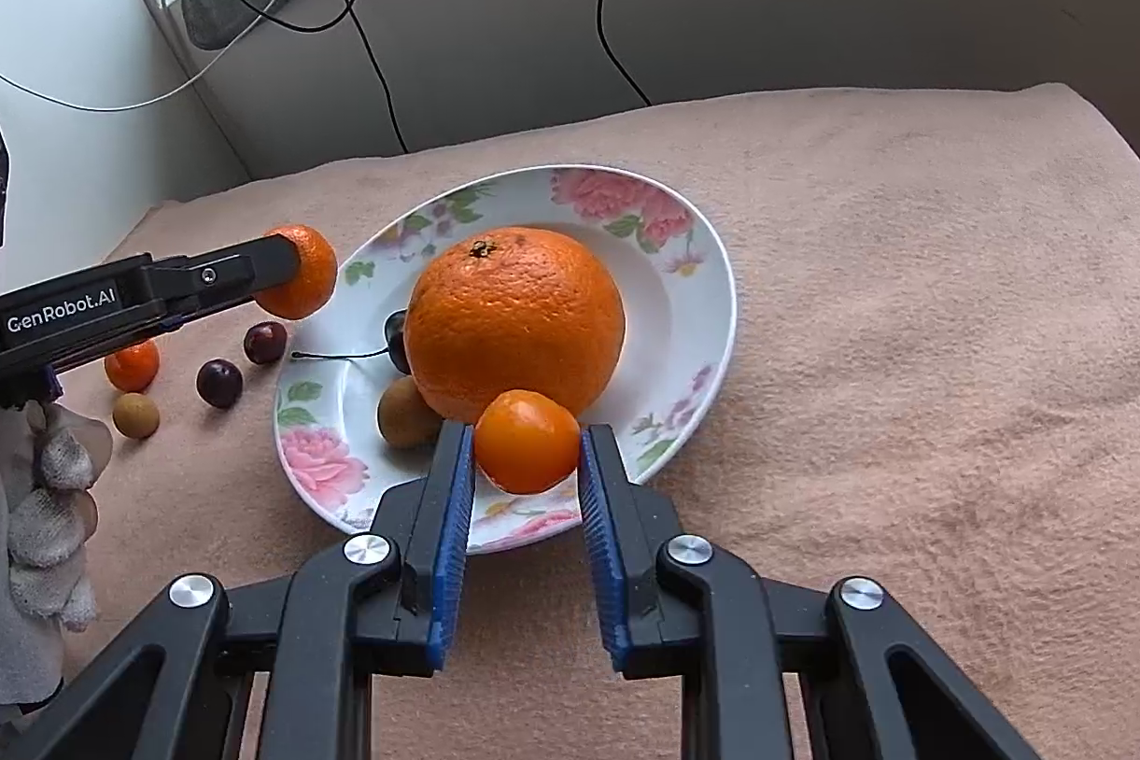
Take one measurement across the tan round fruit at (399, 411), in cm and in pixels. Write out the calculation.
Physical span ≈ 2.4 cm
Edge pixels: (384, 391), (424, 444)
Span in pixels = √((424 - 384)² + (444 - 391)²) = 66 px
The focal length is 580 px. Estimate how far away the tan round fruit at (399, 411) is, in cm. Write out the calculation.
Distance = focal length × physical span / span in pixels = 580 × 2.4 / 66 = 21.1 cm
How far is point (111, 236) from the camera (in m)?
0.495
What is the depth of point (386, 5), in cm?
45.8
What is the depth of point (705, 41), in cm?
41.2
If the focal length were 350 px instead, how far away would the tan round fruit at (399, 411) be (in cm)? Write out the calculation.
Distance = focal length × physical span / span in pixels = 350 × 2.4 / 66 = 12.7 cm
